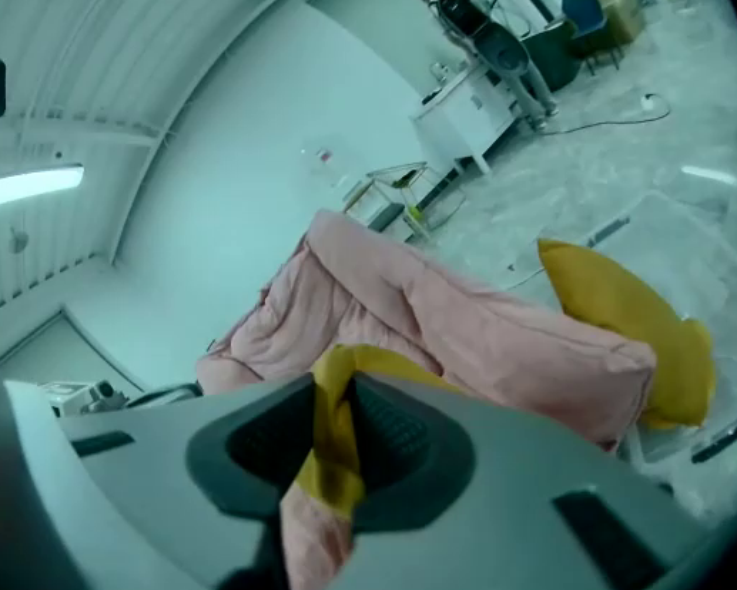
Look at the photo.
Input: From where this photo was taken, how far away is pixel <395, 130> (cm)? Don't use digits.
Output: one hundred seventy-two centimetres
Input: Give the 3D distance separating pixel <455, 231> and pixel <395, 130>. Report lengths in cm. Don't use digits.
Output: one hundred seventeen centimetres
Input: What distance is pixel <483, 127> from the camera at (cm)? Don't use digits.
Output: one hundred forty-three centimetres
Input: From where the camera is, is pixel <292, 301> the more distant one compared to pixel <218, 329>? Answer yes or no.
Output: no
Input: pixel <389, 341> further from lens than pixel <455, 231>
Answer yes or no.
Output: no
